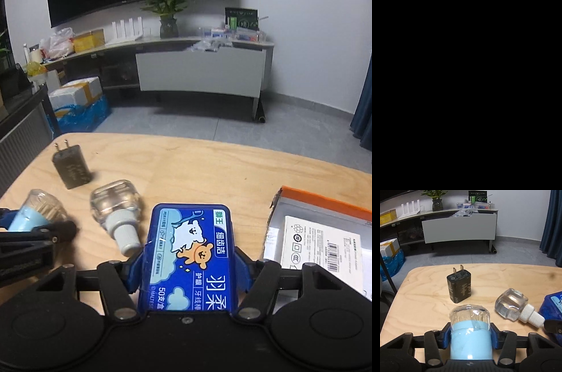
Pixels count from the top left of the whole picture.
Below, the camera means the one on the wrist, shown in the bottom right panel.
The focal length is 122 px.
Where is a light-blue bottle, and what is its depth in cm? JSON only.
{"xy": [471, 341], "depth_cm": 10.6}
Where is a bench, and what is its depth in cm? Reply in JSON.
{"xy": [512, 282], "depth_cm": 24.9}
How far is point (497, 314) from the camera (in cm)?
19.3
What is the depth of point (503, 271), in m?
0.279
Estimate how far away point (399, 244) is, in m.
1.099
